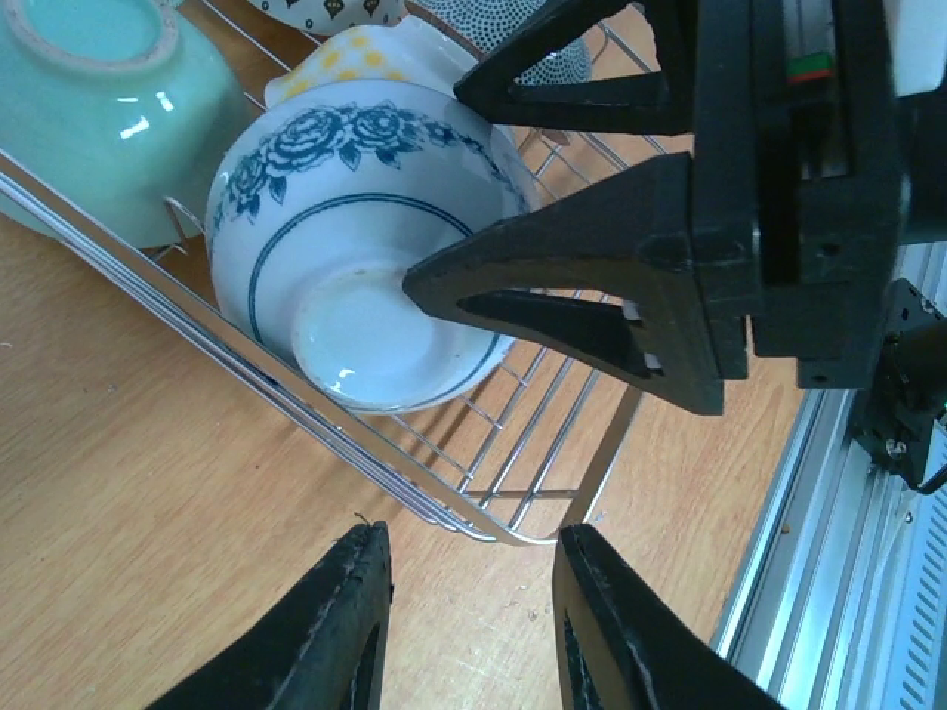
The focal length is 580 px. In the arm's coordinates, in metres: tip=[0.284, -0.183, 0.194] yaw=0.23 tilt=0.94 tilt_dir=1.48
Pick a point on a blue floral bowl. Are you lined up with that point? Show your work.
Blue floral bowl: pixel (360, 178)
Spot straight below the gripper: (302, 587)
Gap right in the image ≈ -0.020 m (as if seen from straight overhead; perspective puts the point's pixel right of the landing spot)
Gap up in the image ≈ 0.098 m
Image right, in the arm's axes = (cos(yaw), sin(yaw)) = (cos(0.23), sin(0.23)) = (0.974, 0.228)
Image up, in the arm's axes = (-sin(yaw), cos(yaw)) = (-0.228, 0.974)
Move = gap right · image right + gap up · image up = -0.020 · (0.974, 0.228) + 0.098 · (-0.228, 0.974) = (-0.042, 0.091) m
Target = tip + move = (0.284, -0.183) + (-0.042, 0.091) = (0.242, -0.092) m
Length of the move = √((-0.042)² + 0.091²) = 0.100 m
Lined up (within 0.02 m)? 0.100 ≥ 0.02, so no
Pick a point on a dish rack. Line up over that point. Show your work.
Dish rack: pixel (459, 459)
Spot straight below the gripper: (302, 587)
Gap right in the image ≈ 0.073 m
Gap up in the image ≈ 0.065 m
Image right, in the arm's axes = (cos(yaw), sin(yaw)) = (cos(0.23), sin(0.23)) = (0.974, 0.228)
Image up, in the arm's axes = (-sin(yaw), cos(yaw)) = (-0.228, 0.974)
Move = gap right · image right + gap up · image up = 0.073 · (0.974, 0.228) + 0.065 · (-0.228, 0.974) = (0.056, 0.080) m
Target = tip + move = (0.284, -0.183) + (0.056, 0.080) = (0.340, -0.103) m
Length of the move = √(0.056² + 0.080²) = 0.098 m
Lined up before moving (within 0.02 m)? 0.098 ≥ 0.02, so no
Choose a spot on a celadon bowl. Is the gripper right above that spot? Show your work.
Celadon bowl: pixel (123, 107)
Spot straight below the gripper: (302, 587)
Gap right in the image ≈ -0.097 m
Gap up in the image ≈ 0.158 m
Image right, in the arm's axes = (cos(yaw), sin(yaw)) = (cos(0.23), sin(0.23)) = (0.974, 0.228)
Image up, in the arm's axes = (-sin(yaw), cos(yaw)) = (-0.228, 0.974)
Move = gap right · image right + gap up · image up = -0.097 · (0.974, 0.228) + 0.158 · (-0.228, 0.974) = (-0.131, 0.132) m
Target = tip + move = (0.284, -0.183) + (-0.131, 0.132) = (0.153, -0.051) m
Length of the move = √((-0.131)² + 0.132²) = 0.186 m
Lined up (within 0.02 m)? 0.186 ≥ 0.02, so no
